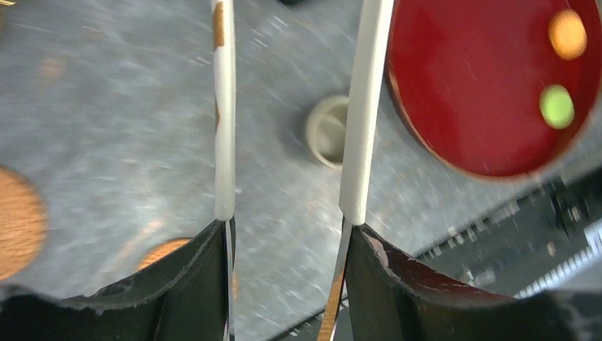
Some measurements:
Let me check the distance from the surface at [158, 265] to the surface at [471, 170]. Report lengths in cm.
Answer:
41.7cm.
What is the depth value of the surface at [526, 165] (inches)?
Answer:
17.5in.
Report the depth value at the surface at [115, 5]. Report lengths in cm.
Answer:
32.1cm.
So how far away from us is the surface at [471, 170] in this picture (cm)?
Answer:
42.6cm.
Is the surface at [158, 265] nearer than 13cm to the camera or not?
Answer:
Yes.
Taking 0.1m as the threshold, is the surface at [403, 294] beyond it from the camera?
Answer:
No.
